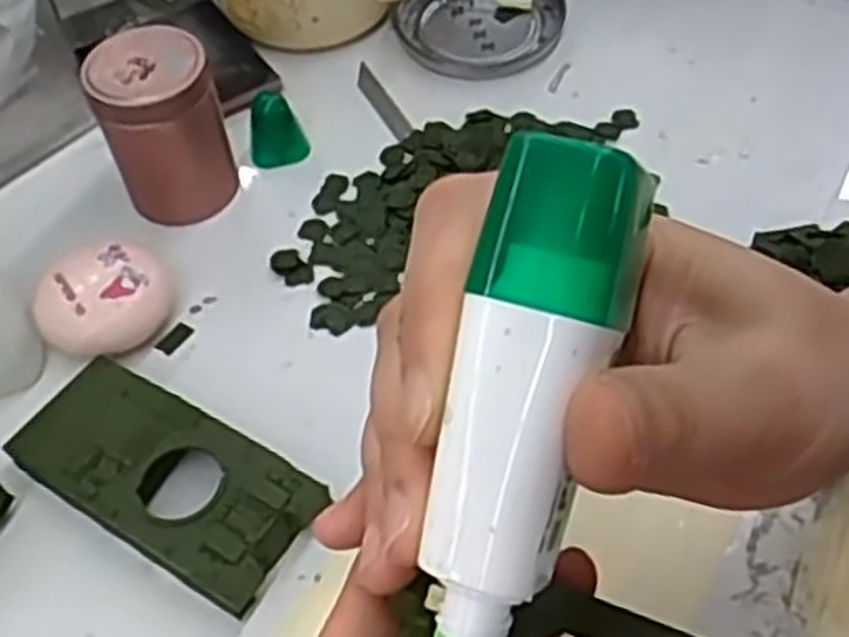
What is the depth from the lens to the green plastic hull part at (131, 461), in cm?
33.5
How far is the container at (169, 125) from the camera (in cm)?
40.2
